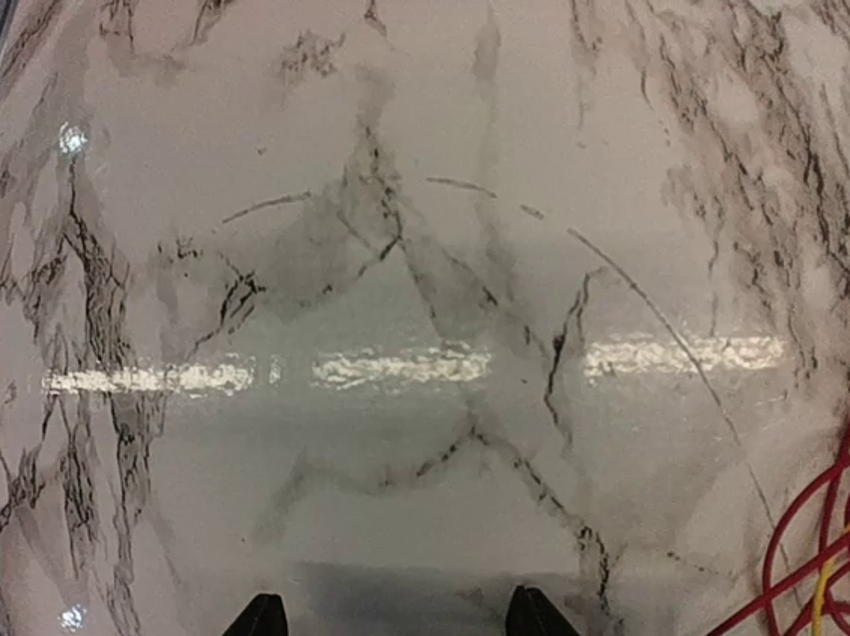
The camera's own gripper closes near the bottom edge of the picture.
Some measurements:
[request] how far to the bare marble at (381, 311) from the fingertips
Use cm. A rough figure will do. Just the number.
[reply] 6
